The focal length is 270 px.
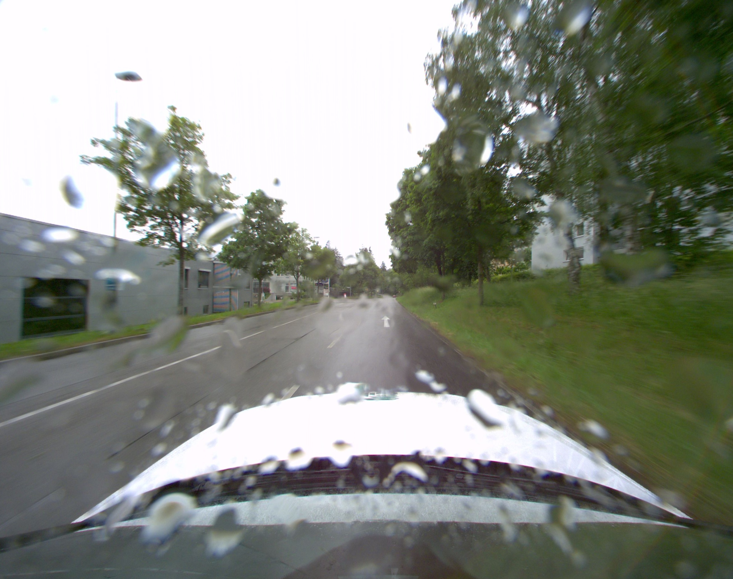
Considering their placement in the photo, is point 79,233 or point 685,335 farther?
point 79,233

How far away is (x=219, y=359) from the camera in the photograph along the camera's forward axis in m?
5.97

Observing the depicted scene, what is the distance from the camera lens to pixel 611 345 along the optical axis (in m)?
5.89

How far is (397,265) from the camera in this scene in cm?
3228

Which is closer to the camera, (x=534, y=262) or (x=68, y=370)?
(x=68, y=370)

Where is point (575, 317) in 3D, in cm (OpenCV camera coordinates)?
(584, 83, 785)

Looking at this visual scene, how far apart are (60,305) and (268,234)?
57.5 feet

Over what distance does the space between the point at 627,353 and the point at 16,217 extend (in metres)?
22.7

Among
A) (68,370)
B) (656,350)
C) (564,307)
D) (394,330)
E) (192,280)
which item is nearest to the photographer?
(656,350)

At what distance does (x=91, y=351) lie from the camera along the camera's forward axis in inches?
284

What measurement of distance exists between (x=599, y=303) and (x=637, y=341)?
5.90 feet

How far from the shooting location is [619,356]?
17.3 ft

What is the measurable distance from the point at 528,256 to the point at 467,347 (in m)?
74.8

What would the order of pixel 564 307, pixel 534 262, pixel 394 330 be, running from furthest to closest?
pixel 534 262 > pixel 394 330 > pixel 564 307

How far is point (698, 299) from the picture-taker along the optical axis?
15.8 feet

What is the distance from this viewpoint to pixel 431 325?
1172 centimetres

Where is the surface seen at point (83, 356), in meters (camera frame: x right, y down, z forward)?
(-6.75, 1.58, 6.42)

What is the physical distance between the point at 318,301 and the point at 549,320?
29.3 meters

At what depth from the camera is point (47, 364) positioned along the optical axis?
588cm

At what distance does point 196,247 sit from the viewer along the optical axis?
14.2 meters

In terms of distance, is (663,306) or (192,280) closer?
(663,306)

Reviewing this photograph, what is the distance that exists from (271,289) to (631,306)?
6914cm

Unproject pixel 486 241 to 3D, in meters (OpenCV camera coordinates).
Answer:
(5.85, -2.35, 13.92)
